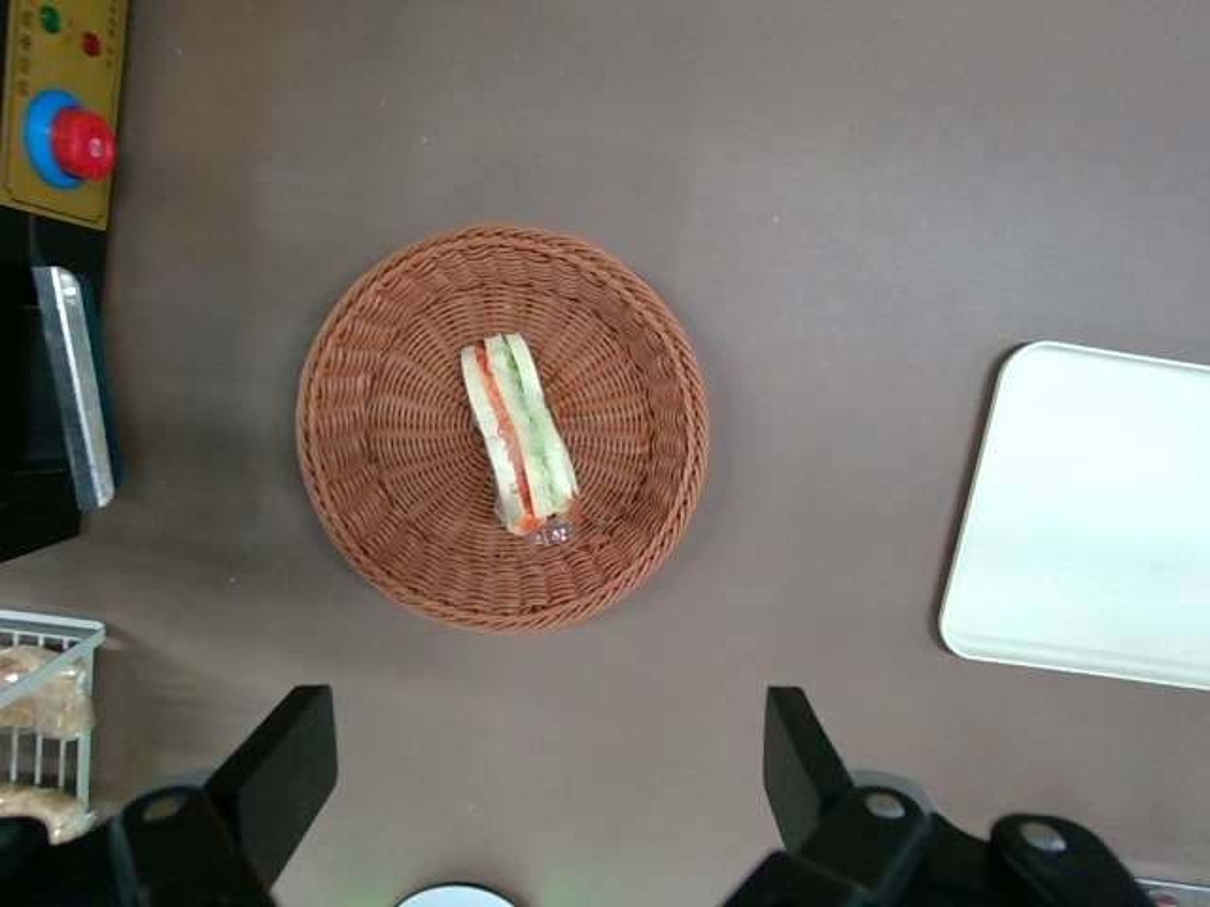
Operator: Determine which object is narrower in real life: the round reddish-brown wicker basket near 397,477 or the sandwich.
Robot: sandwich
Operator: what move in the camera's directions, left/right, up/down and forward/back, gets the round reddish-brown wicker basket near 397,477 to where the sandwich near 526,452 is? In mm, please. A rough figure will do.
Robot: 108 right, 18 up, 63 back
